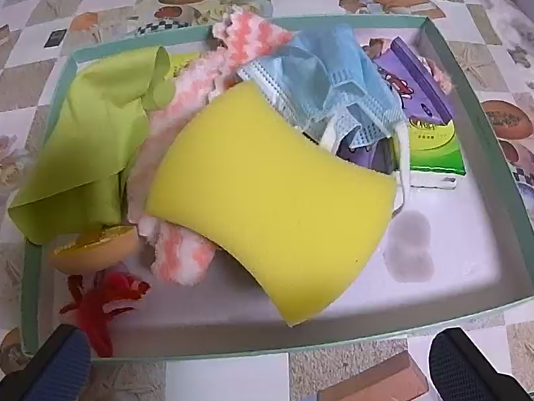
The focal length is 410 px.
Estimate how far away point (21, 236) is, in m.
0.247
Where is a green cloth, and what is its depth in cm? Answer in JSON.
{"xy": [73, 188], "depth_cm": 22.1}
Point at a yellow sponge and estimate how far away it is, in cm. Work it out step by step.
Location: (302, 215)
Endpoints: (175, 140), (364, 266)
Size in pixels = √((364 - 175)² + (266 - 140)²) = 227 px
Real size ≈ 9.8 cm
Depth = focal length · real size / size in pixels = 410 · 9.8 / 227 = 17.7 cm
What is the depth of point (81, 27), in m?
0.346
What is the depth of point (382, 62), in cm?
22.4
